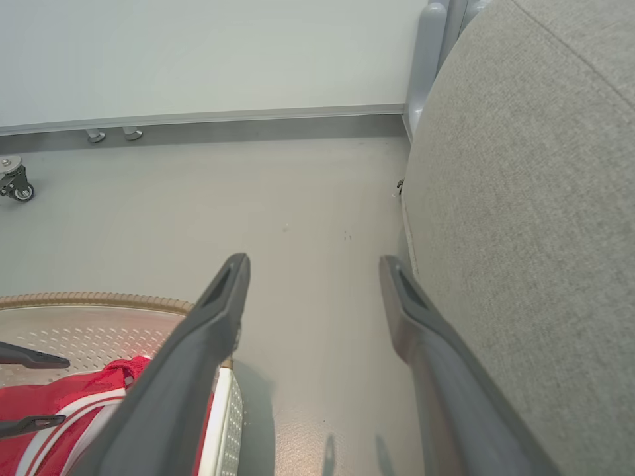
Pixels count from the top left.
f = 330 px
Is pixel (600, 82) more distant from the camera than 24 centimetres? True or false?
False.

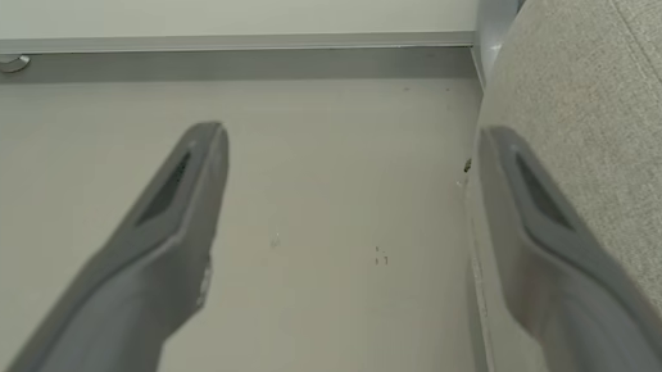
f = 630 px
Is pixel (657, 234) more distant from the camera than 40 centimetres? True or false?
False.

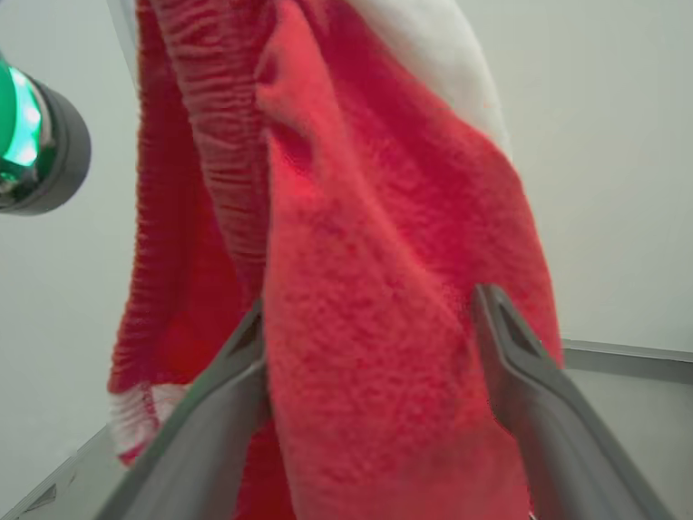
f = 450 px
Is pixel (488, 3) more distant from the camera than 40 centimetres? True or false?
True.

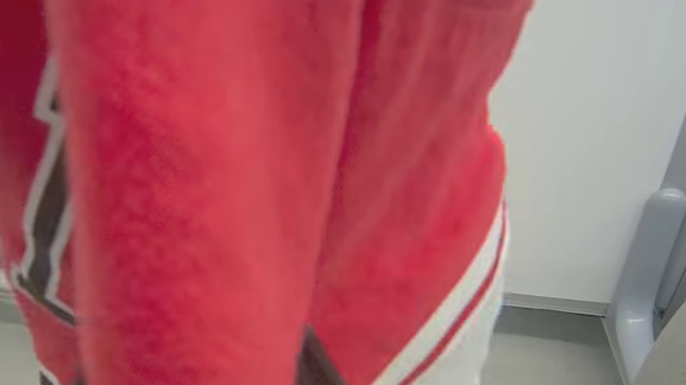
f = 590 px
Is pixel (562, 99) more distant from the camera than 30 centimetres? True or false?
True.

